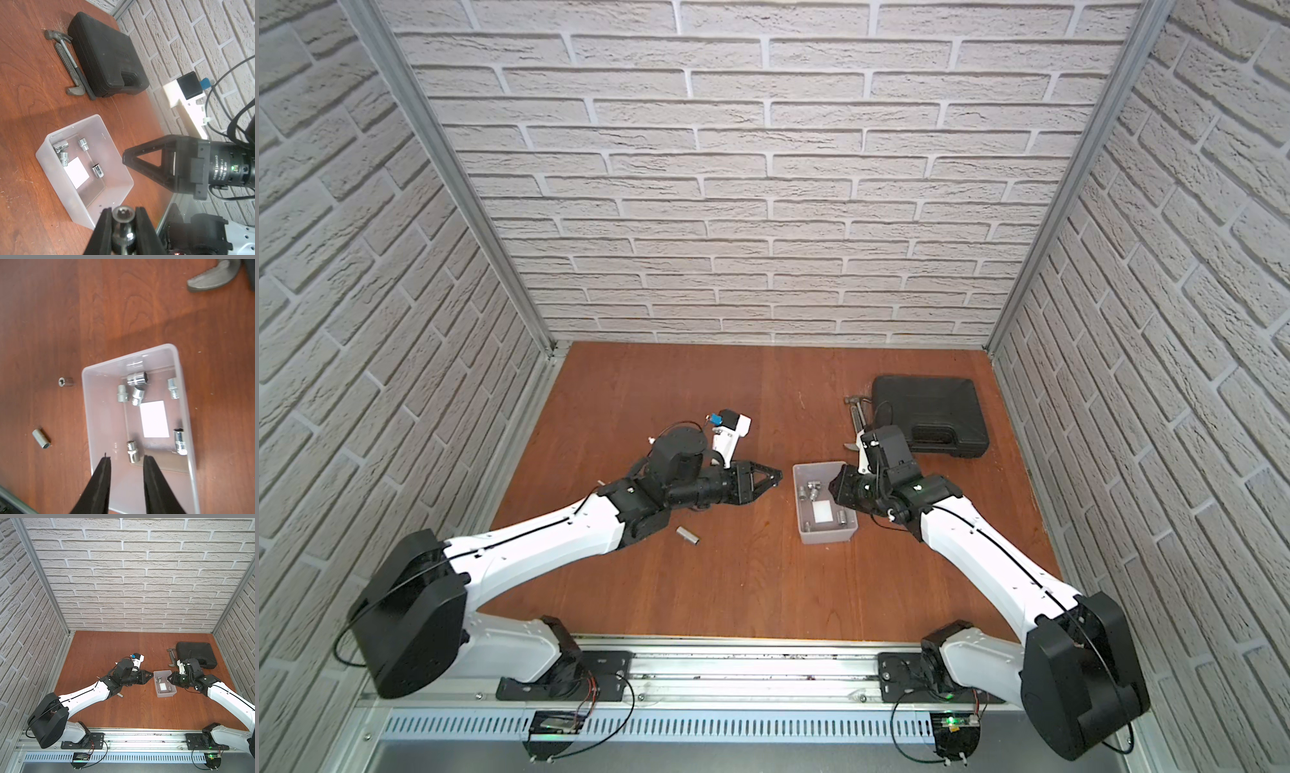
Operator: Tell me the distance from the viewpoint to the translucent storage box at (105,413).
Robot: ~0.191 m
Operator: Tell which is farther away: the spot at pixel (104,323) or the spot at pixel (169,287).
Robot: The spot at pixel (104,323)
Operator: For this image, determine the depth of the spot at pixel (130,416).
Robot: ~0.214 m
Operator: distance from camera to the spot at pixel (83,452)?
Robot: ~0.266 m
